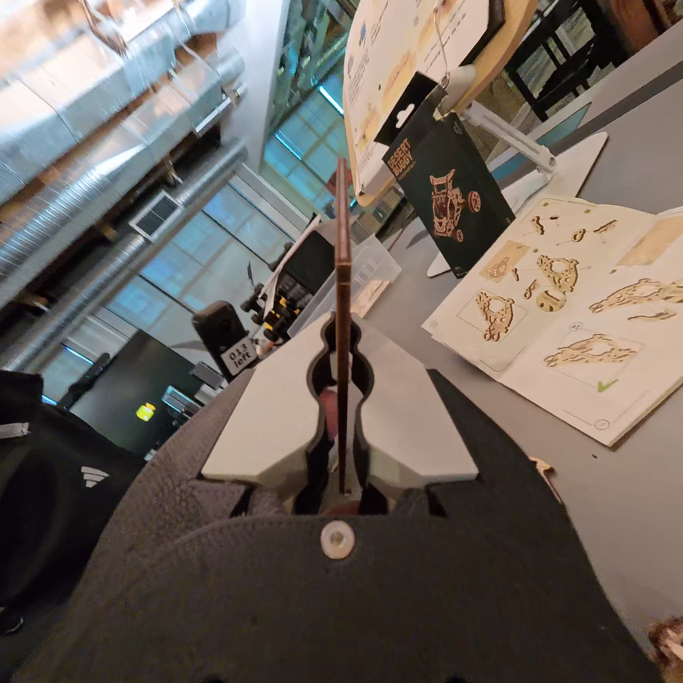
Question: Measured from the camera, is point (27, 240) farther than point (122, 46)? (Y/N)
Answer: Y

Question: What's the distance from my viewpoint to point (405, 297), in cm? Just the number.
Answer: 52.3

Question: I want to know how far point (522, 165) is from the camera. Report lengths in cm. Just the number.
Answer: 46.8

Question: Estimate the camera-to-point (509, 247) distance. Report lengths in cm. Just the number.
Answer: 26.2

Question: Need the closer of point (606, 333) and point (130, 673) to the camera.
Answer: point (130, 673)

